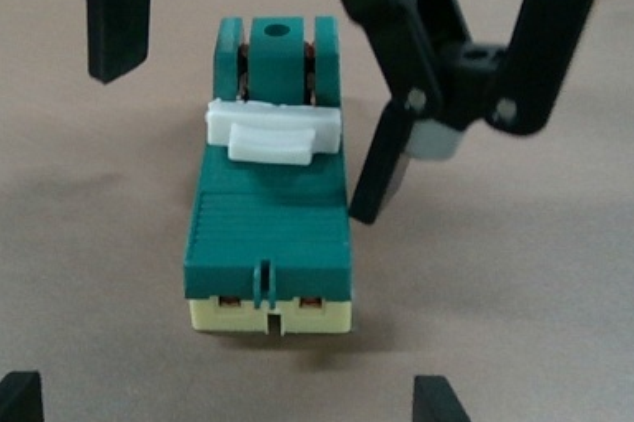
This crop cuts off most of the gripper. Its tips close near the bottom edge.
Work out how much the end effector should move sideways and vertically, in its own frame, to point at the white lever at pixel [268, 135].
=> 0.4 in to the right, 2.8 in up.
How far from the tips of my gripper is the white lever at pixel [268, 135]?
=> 2.9 in.
